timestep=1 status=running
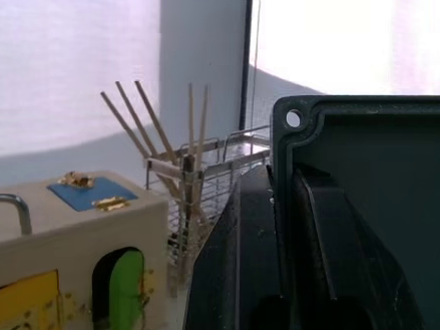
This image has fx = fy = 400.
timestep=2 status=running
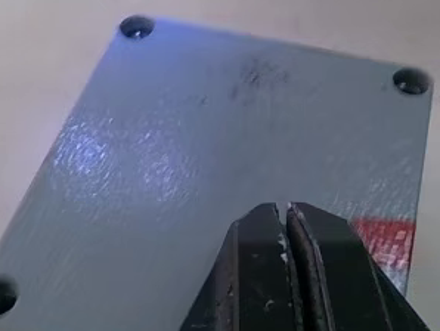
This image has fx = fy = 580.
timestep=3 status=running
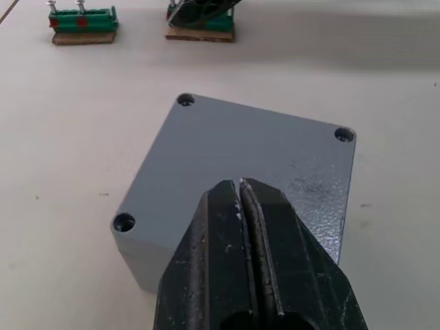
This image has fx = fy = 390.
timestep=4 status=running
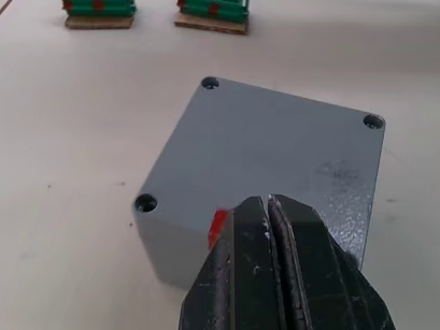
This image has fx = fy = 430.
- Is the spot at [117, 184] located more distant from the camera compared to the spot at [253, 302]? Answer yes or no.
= Yes.
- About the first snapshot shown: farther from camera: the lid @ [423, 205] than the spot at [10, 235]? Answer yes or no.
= No.
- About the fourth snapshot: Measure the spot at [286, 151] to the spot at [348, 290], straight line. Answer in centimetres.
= 9.4
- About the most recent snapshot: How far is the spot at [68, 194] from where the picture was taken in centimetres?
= 21.0
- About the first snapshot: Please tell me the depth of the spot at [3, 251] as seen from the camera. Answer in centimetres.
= 29.4
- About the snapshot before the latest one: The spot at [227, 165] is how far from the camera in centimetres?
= 14.9
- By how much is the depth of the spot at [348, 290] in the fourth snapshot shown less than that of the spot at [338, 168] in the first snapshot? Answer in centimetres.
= 3.8
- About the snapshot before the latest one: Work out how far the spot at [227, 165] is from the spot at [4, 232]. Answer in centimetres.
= 12.3
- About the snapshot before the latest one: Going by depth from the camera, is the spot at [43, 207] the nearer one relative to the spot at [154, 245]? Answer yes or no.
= No.
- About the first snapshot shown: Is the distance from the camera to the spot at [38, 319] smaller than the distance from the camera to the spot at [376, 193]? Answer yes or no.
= No.
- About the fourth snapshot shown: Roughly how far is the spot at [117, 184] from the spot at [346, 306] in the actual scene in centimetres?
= 16.7
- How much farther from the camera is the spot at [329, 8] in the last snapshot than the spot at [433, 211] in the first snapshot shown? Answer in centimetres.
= 20.9
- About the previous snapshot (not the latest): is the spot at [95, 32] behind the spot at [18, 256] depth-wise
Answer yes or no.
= Yes.
